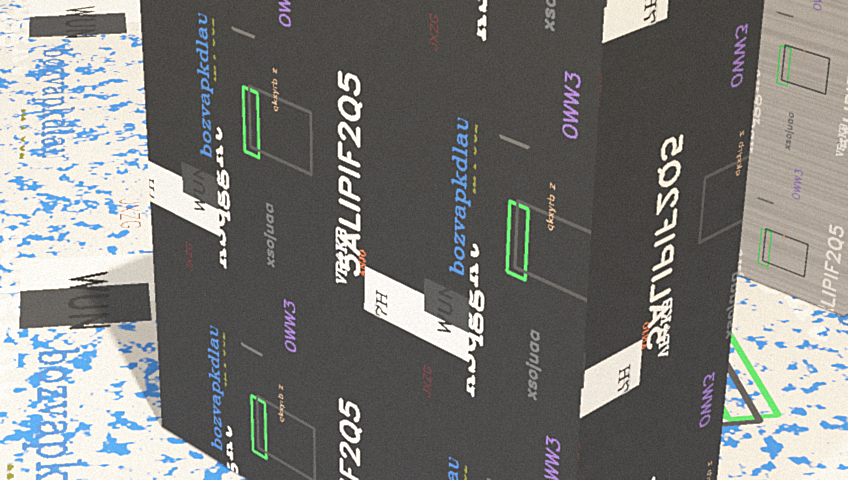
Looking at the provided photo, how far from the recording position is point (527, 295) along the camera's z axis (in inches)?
19.53

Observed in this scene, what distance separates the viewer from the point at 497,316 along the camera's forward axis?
0.51 meters

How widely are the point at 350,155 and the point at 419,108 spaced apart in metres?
0.03

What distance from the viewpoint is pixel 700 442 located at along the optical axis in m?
0.55

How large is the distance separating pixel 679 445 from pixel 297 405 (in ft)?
0.38

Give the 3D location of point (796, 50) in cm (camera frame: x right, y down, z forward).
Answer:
(12.8, -6.5, 68.8)

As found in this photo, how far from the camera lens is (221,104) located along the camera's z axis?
0.56m

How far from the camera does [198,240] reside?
0.59 m

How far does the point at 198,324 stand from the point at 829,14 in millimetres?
239

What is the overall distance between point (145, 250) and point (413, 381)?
0.24m

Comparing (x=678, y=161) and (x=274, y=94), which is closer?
(x=678, y=161)

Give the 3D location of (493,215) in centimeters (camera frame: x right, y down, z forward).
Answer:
(1.7, -0.6, 49.6)

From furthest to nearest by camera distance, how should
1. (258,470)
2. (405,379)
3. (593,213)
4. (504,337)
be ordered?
(258,470), (405,379), (504,337), (593,213)

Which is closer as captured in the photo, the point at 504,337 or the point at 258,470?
the point at 504,337

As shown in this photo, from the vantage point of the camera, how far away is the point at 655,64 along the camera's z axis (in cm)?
46.9

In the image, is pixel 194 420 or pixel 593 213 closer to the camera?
pixel 593 213

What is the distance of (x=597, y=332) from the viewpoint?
49.0 cm

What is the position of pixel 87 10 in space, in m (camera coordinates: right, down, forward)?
(-0.164, -0.112, 0.975)

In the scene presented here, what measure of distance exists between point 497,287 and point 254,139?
0.09m

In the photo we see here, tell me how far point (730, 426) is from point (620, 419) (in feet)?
0.47

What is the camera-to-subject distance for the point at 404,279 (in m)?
0.53

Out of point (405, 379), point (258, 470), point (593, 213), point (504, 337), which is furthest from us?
point (258, 470)

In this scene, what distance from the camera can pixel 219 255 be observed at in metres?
0.59
